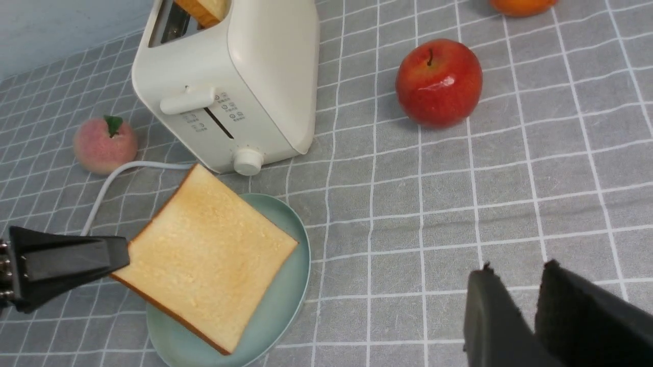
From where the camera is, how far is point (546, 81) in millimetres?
468

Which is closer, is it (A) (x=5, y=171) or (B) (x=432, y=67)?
(B) (x=432, y=67)

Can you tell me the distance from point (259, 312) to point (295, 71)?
0.251m

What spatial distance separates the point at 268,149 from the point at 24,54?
28.71 inches

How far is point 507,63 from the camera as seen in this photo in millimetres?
499

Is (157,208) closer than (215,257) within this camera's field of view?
No

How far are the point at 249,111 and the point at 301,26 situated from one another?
0.486 ft

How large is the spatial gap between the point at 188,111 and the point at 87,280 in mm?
182

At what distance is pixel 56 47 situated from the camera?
899 mm

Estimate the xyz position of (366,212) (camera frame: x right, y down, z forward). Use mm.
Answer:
(30, 21, 472)

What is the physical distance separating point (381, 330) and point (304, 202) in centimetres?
16.9

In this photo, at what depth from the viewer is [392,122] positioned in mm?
521

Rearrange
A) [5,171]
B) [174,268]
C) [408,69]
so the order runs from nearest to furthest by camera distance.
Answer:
[174,268]
[408,69]
[5,171]

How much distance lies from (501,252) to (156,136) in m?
0.483

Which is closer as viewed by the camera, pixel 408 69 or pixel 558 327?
pixel 558 327

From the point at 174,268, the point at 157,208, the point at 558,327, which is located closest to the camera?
the point at 558,327

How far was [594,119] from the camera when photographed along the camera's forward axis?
0.426 m

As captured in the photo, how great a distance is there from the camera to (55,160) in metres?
0.735

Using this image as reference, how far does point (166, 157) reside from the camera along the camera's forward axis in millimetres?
616

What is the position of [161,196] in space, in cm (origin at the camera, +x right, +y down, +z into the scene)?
(-21.9, 0.6, 58.4)

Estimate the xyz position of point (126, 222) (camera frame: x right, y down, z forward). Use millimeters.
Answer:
(-265, 39, 587)

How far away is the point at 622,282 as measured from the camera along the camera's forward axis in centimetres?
34.9

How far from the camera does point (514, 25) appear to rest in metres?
0.523
